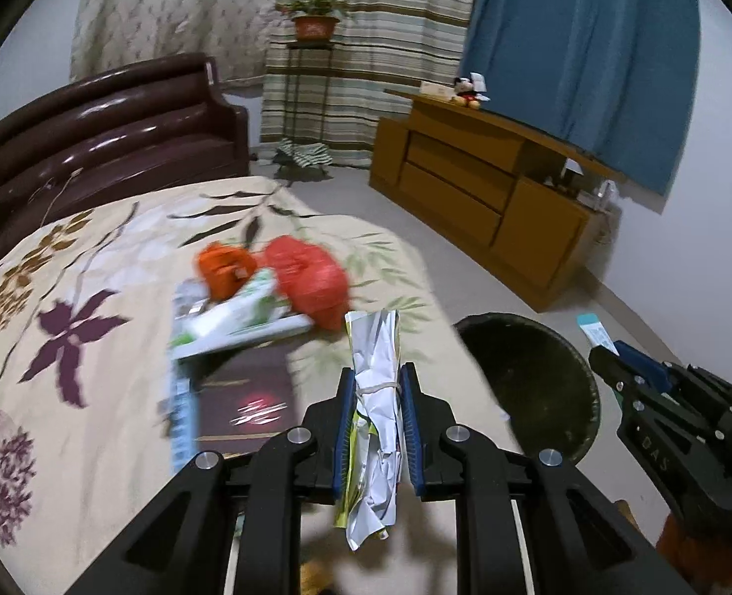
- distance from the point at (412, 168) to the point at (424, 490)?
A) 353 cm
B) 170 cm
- B
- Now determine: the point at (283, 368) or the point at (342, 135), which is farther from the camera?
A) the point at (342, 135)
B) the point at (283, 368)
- A
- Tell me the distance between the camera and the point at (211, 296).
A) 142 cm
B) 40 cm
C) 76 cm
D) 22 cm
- D
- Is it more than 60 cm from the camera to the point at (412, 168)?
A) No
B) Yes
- B
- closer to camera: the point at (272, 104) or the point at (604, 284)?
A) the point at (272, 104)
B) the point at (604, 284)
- B
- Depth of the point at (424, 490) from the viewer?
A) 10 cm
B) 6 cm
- B
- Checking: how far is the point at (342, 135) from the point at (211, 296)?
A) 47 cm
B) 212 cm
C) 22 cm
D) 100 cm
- B
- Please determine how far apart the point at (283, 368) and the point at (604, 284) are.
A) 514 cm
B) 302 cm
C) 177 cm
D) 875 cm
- C
